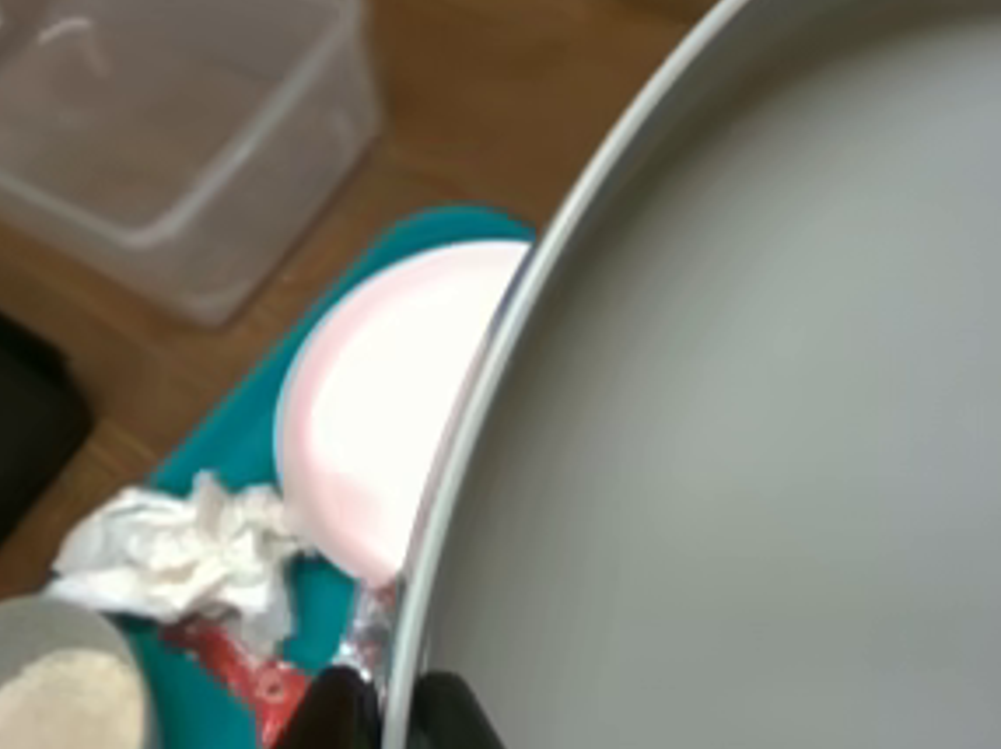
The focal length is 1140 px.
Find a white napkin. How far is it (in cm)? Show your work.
Position in the image: (166, 558)
Edges: (165, 621), (207, 476)
Apparent size = sqrt((207 - 165)**2 + (621 - 476)**2) = 151 px
True size ~ 6.5 cm
Depth = focal length * true size / apparent size = 1140 * 6.5 / 151 = 49.1 cm
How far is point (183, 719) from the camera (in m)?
0.495
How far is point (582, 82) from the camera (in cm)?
64.5
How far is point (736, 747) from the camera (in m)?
0.123
